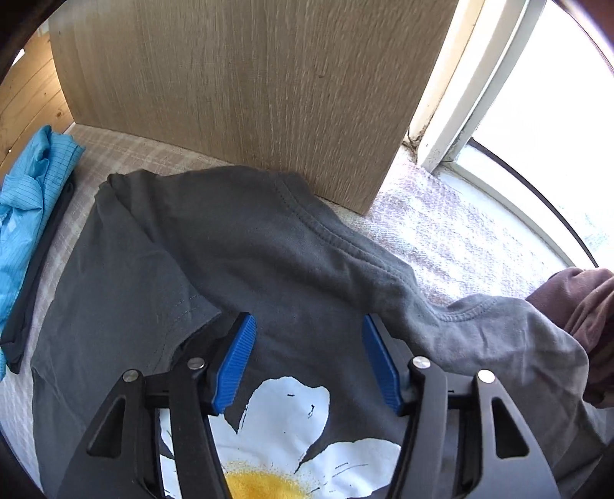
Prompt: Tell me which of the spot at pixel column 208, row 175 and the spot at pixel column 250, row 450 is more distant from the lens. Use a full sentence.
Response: Seen from the camera, of the spot at pixel column 208, row 175 and the spot at pixel column 250, row 450 the further one is the spot at pixel column 208, row 175.

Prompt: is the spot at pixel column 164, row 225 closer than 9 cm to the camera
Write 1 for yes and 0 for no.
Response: 0

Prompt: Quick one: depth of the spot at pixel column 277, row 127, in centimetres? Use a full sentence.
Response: From the viewpoint of this photo, the spot at pixel column 277, row 127 is 16.0 cm away.

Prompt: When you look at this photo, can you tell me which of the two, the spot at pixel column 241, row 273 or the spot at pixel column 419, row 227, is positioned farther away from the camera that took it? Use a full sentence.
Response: Looking at the spot at pixel column 241, row 273 and the spot at pixel column 419, row 227, the one further back is the spot at pixel column 419, row 227.

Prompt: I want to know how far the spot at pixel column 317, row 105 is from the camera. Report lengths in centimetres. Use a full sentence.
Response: The camera depth at the spot at pixel column 317, row 105 is 13.3 cm.

